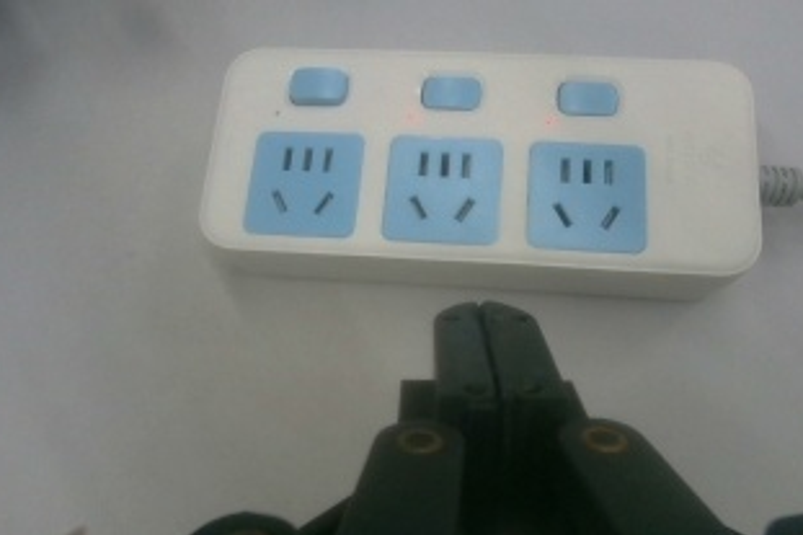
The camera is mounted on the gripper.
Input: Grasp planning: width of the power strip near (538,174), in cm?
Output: Close to 7.2 centimetres.
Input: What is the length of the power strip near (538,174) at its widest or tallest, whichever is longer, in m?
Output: Looks like 0.163 metres.
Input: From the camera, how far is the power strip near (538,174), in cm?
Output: It's 16.6 centimetres away.
